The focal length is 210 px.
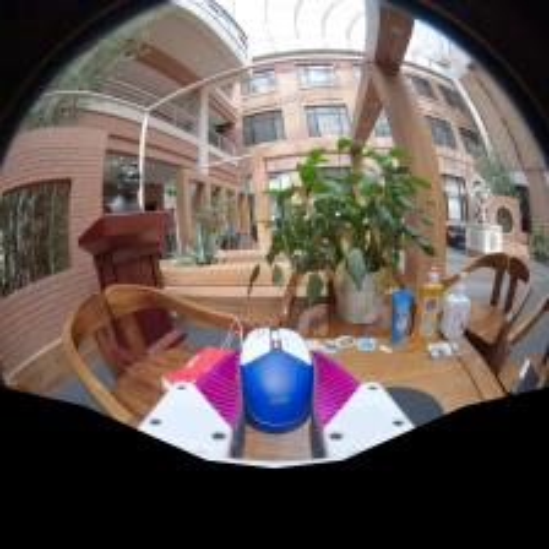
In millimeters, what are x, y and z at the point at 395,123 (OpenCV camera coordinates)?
(1054, -1308, 1274)

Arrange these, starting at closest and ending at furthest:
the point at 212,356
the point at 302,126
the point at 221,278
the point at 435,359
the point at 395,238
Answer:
1. the point at 435,359
2. the point at 212,356
3. the point at 395,238
4. the point at 221,278
5. the point at 302,126

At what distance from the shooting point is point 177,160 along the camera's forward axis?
4979 millimetres

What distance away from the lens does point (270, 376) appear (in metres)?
0.12

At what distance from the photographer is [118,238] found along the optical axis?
105.7 centimetres

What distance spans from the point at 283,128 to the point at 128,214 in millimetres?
8031

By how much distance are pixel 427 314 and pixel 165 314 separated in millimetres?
1793

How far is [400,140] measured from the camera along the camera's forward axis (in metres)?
1.31

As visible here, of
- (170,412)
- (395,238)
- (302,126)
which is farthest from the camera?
(302,126)

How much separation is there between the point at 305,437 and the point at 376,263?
84.8 cm

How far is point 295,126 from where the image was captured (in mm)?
6437

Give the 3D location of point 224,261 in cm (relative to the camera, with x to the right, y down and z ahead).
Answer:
(-83.6, -21.2, 347.7)

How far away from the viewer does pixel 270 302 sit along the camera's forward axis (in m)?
1.68

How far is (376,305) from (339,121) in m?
7.76

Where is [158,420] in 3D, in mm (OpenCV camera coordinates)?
(-51, 64, 65)

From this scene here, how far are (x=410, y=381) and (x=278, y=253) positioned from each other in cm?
88.6

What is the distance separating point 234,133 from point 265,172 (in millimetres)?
4609

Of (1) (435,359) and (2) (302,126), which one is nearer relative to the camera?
(1) (435,359)

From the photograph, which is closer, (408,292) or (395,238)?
(408,292)

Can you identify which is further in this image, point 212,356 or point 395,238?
point 395,238

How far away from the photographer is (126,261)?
119.8 centimetres

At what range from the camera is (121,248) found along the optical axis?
115.2cm

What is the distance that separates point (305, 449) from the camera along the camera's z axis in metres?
0.26
